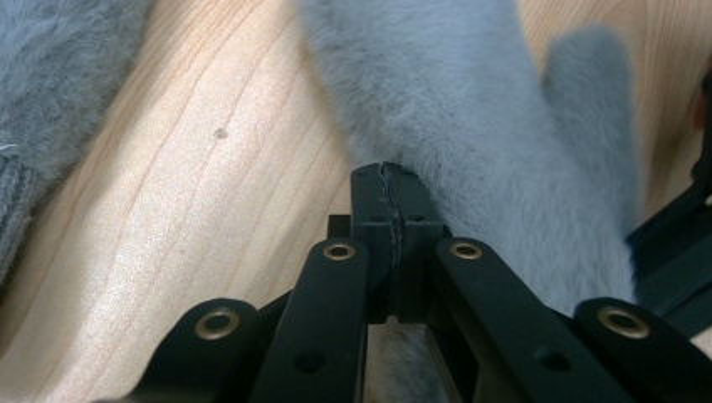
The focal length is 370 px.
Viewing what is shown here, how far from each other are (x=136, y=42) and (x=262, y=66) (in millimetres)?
43

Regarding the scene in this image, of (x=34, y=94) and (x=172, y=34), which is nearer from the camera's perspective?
(x=34, y=94)

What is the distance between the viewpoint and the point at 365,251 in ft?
0.25

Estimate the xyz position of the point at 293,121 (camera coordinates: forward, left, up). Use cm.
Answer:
(13.0, 2.2, 2.9)

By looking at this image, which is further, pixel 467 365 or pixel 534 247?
pixel 534 247

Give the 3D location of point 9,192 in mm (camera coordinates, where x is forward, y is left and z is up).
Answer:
(91, 87, 2)

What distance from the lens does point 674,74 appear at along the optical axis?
0.16m

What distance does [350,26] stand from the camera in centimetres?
13.1

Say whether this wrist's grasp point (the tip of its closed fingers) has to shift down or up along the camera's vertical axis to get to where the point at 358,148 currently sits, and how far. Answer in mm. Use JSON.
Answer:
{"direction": "up", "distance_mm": 19}

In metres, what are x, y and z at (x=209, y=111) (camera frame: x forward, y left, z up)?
(0.127, 0.051, 0.031)

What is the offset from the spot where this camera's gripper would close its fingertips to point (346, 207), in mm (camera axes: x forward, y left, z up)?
(10, 13, 0)

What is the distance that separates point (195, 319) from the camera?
0.06m

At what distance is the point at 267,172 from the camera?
0.12 m

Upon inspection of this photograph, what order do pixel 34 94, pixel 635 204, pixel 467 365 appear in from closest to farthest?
1. pixel 467 365
2. pixel 34 94
3. pixel 635 204

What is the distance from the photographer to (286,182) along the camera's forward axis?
0.402 feet

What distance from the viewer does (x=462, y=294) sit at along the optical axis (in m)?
0.06

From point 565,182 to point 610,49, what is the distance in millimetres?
83

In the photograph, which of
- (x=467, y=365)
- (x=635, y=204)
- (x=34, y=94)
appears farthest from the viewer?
(x=635, y=204)

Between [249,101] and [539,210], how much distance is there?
104 mm

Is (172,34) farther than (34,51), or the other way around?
(172,34)

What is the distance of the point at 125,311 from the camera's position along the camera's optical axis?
0.343 ft

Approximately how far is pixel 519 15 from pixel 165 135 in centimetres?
15.4

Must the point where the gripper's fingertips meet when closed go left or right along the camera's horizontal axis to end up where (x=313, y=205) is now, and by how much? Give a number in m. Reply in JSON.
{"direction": "left", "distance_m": 0.024}

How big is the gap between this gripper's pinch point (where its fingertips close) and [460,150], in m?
0.03

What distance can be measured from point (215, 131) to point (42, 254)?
0.203 feet

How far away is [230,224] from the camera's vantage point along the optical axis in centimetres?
11.6
